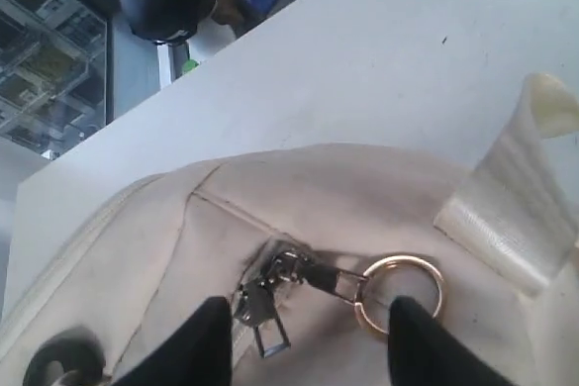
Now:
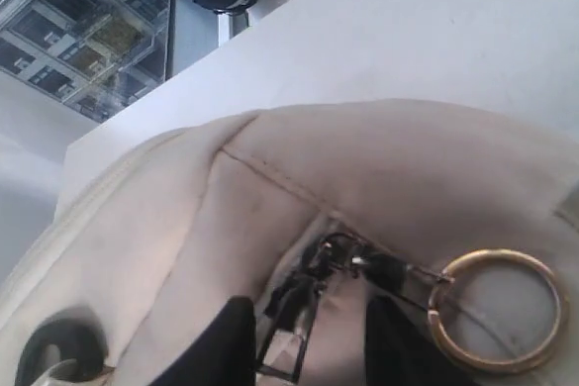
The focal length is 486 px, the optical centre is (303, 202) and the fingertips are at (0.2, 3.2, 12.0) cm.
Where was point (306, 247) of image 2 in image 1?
[263, 264]
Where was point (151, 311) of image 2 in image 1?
[141, 325]
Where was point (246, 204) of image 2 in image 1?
[216, 233]
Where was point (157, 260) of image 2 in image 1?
[144, 283]
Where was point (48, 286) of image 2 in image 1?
[48, 314]
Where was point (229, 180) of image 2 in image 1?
[201, 216]
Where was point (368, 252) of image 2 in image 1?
[308, 265]
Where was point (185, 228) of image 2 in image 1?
[167, 255]
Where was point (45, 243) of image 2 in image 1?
[43, 278]
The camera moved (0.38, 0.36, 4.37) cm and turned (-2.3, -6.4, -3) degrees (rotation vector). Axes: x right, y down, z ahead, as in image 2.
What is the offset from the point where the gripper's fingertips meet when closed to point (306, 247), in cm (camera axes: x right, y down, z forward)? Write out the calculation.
Same point in image 1: (263, 264)
Lens distortion: small
Corrected for the turn = (263, 264) rotated by (2.3, 6.4, 3) degrees = (315, 243)
Parallax in x = 315 - 306 = 9 px, too small to triangulate
Depth by eye ~ 12.1 cm
Right of the camera = (x - centre x) * depth / focal length = (306 - 303) * 12.1 / 486 = 0.1 cm
Down from the camera = (y - centre y) * depth / focal length = (247 - 202) * 12.1 / 486 = 1.1 cm
Offset = (right, down, depth) - fingertips = (0.1, 1.1, 12.1) - (0.2, 3.2, 12.0) = (-0.1, -2.1, 0.1) cm
Between the fingers? no
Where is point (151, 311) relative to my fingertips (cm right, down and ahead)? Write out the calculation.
Same point in image 1: (141, 325)
Lens distortion: small
Corrected for the turn = (141, 325) rotated by (2.3, 6.4, 3) degrees = (195, 294)
Parallax in x = 195 - 151 = 44 px
Pixels from centre = 195 - 303 = -108 px
Depth = (focal length * move right - pixels from centre * move ahead) / parallax = (486 * 0.38 - (-108) * 4.37) / 44 = (184.68 - (-471.96)) / 44 = 656.64 / 44 = 14.9 cm
Right of the camera = (x - centre x) * depth / focal length = (151 - 303) * 14.9 / 486 = -4.7 cm
Down from the camera = (y - centre y) * depth / focal length = (311 - 202) * 14.9 / 486 = 3.3 cm
Offset = (right, down, depth) - fingertips = (-4.7, 3.3, 14.9) - (0.2, 3.2, 12.0) = (-4.9, 0.1, 2.9) cm
Between the fingers? no
